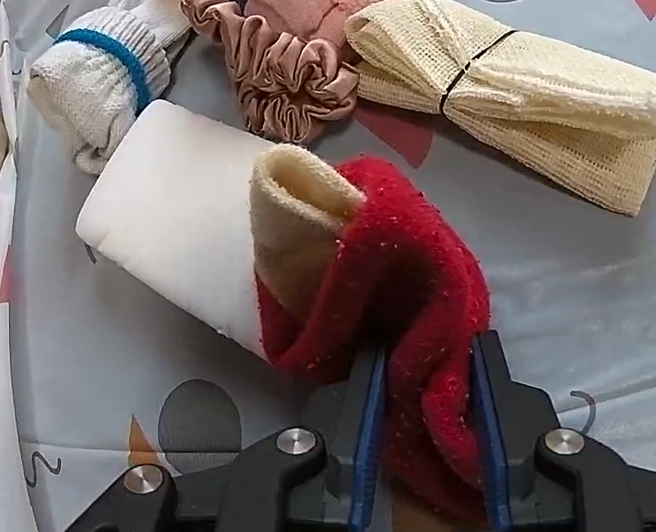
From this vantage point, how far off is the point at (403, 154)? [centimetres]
15.5cm or so.

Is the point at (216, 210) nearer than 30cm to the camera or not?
yep

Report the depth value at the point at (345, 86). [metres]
Around 0.144m.

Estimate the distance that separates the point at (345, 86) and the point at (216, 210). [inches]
Somewhere around 2.1in.

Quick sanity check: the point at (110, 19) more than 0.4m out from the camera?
nope

